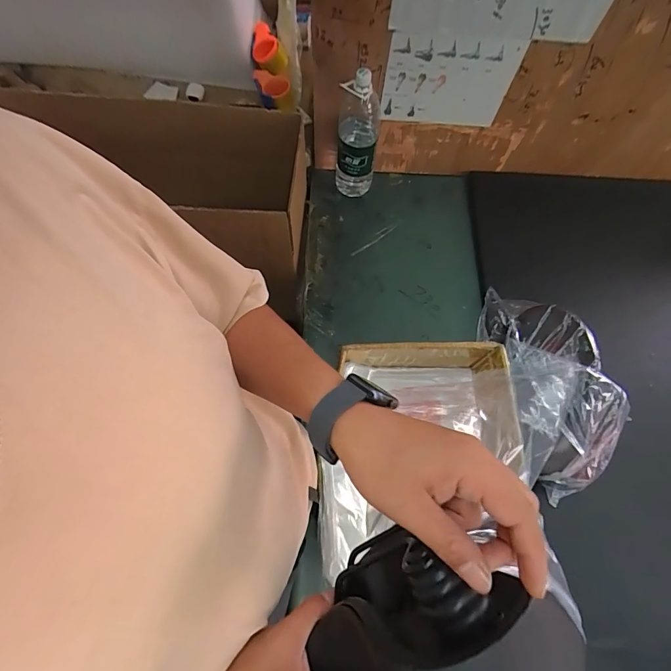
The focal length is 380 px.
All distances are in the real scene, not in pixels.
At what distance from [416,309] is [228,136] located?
673mm

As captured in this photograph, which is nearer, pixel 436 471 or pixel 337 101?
pixel 436 471

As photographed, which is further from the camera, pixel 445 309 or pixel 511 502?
pixel 445 309

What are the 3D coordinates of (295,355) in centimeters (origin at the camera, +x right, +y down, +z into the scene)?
(-3.7, 1.8, 34.8)

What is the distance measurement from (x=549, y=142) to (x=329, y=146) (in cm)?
55.6

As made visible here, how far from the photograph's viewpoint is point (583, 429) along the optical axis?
0.65 meters

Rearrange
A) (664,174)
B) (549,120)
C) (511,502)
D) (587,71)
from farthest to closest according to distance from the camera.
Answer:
(664,174) → (549,120) → (587,71) → (511,502)

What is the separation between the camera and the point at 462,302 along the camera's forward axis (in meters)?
0.94

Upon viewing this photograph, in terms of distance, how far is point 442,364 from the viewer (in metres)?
0.78

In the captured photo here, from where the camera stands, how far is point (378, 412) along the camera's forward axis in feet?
0.94

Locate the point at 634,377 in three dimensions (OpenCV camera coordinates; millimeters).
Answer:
(698, 99, 883)

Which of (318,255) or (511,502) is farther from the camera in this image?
(318,255)

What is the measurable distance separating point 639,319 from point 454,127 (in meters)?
0.66

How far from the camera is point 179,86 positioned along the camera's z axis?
41.76 inches

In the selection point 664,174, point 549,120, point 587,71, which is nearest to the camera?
point 587,71

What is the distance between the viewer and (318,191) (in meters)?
1.13

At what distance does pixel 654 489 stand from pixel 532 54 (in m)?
0.94

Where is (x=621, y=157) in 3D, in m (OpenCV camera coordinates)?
(0.750, -0.467, 0.992)

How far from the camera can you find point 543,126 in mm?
907

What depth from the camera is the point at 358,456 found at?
25.9 cm

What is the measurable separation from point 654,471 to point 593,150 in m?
0.79

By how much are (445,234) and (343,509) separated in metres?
0.75

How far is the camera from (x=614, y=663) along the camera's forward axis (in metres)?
0.67
